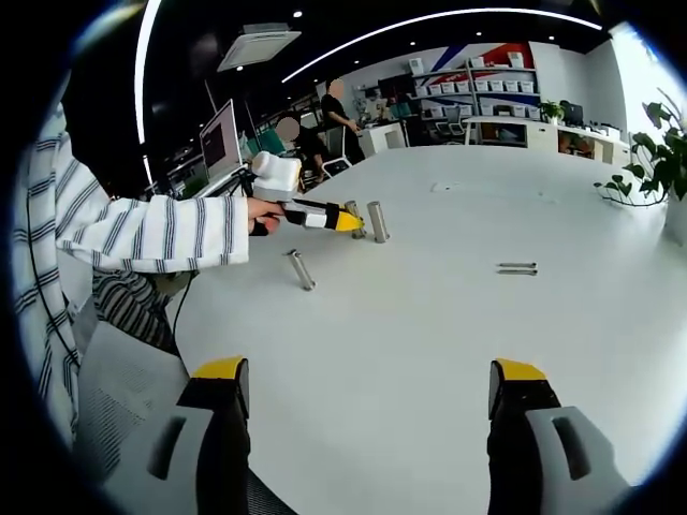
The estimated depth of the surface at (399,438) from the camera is 13.5 centimeters.
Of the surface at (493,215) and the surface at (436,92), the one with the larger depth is the surface at (436,92).
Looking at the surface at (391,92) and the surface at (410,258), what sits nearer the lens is the surface at (410,258).
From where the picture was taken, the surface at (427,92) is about 395.5 centimeters away.
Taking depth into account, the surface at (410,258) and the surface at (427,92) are 552.7 centimeters apart.
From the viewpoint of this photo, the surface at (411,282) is 27.5 centimeters away.
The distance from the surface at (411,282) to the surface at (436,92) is 549.1 centimeters.
